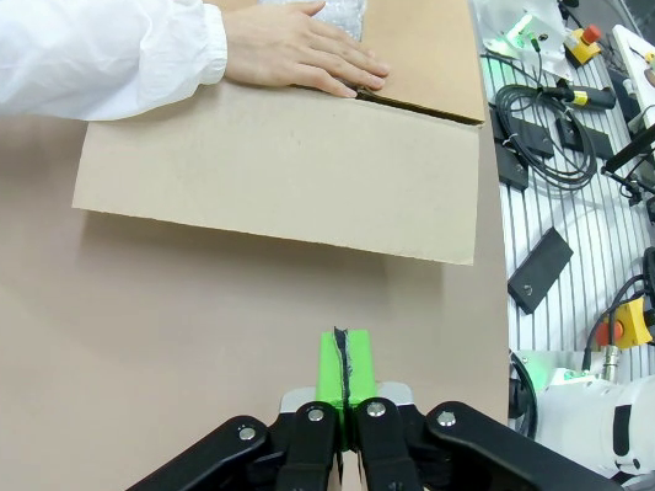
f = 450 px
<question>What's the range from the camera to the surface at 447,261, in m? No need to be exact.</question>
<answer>approximately 0.36 meters</answer>
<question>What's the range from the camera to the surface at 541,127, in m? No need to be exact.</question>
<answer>approximately 0.75 meters</answer>
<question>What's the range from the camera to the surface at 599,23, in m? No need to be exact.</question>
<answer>approximately 2.44 meters</answer>
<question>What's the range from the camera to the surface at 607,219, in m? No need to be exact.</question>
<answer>approximately 0.73 meters</answer>
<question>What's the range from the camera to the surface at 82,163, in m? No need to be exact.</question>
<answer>approximately 0.31 meters</answer>
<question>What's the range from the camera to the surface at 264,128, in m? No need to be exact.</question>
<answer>approximately 0.34 meters</answer>
